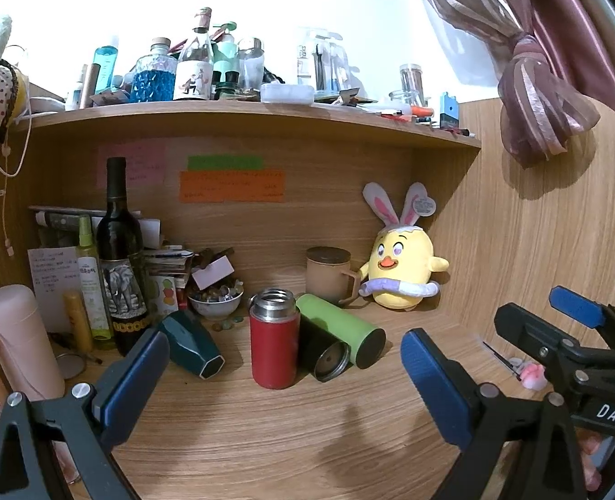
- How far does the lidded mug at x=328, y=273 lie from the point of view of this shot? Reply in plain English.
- In camera coordinates, the lidded mug at x=328, y=273 has a depth of 21.1 inches.
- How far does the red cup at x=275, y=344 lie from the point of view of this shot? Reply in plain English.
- In camera coordinates, the red cup at x=275, y=344 has a depth of 12.3 inches.
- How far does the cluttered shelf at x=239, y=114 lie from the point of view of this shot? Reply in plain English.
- In camera coordinates, the cluttered shelf at x=239, y=114 has a depth of 12.1 inches.
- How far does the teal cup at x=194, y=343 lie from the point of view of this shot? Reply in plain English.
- In camera coordinates, the teal cup at x=194, y=343 has a depth of 12.9 inches.
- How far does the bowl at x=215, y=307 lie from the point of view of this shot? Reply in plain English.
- In camera coordinates, the bowl at x=215, y=307 has a depth of 18.2 inches.
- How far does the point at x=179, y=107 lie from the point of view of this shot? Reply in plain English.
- In camera coordinates, the point at x=179, y=107 has a depth of 10.6 inches.
